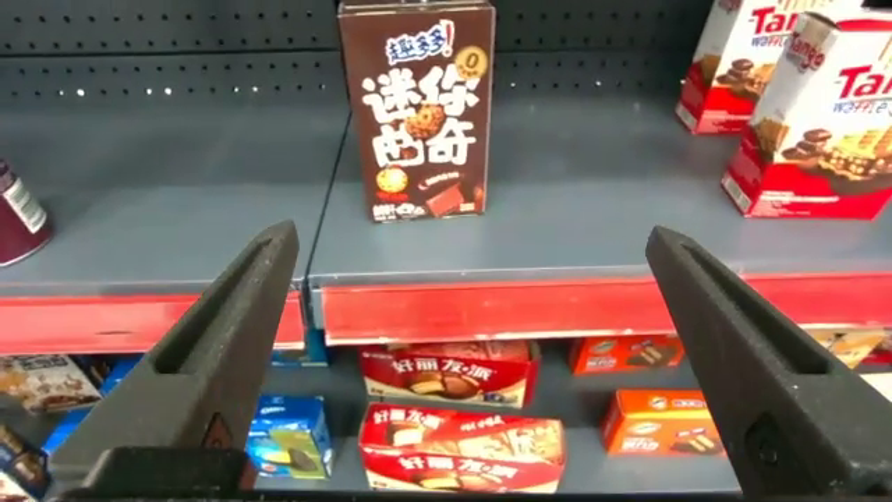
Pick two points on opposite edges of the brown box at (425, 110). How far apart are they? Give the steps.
Physical size: about 8.6 cm
Edge pixels: (354, 110), (489, 110)
Size in the image = 489 - 354 = 135 px
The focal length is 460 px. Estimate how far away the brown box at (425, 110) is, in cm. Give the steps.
Distance from the camera = focal length * physical size / size in the image = 460 * 8.6 / 135 = 29.3 cm
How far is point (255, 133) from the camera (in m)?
0.456
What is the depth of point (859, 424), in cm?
6.7
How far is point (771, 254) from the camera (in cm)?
31.5
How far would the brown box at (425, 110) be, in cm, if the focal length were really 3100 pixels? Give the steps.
Distance from the camera = focal length * physical size / size in the image = 3100 * 8.6 / 135 = 197.5 cm
